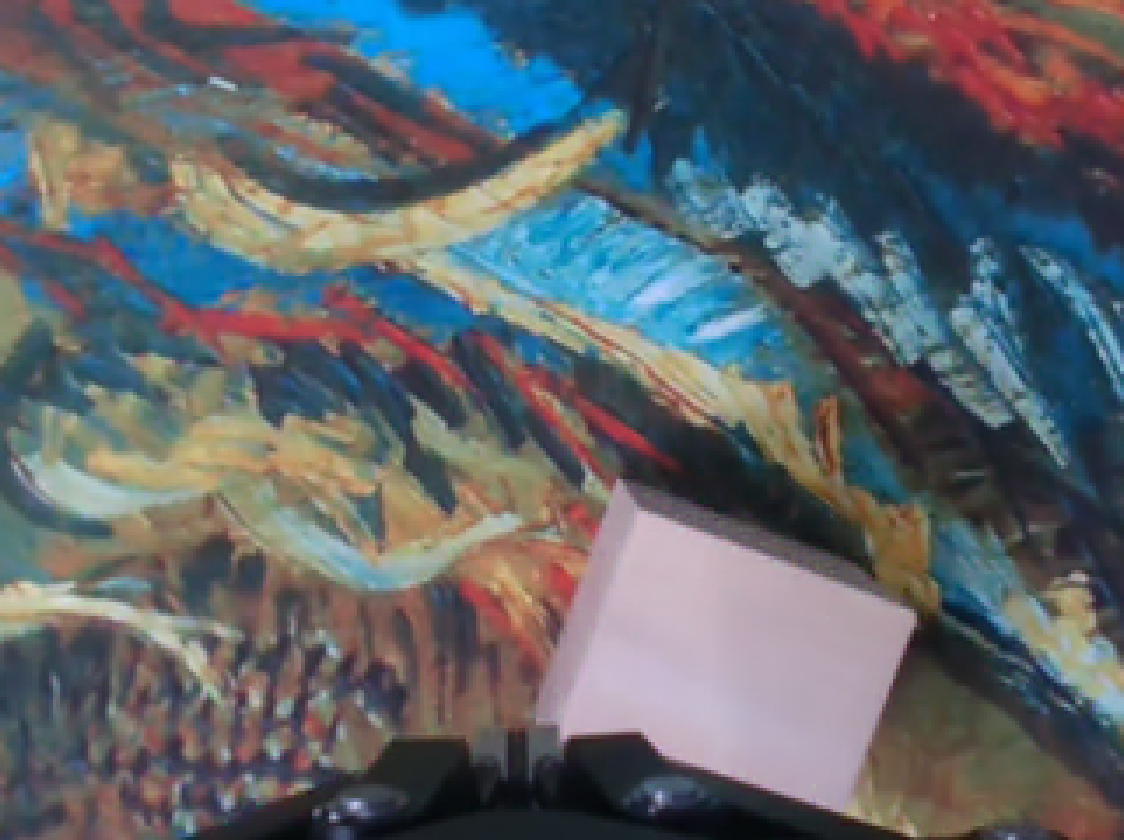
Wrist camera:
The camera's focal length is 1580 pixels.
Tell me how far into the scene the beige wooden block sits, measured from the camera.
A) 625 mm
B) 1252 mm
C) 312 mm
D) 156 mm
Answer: C)
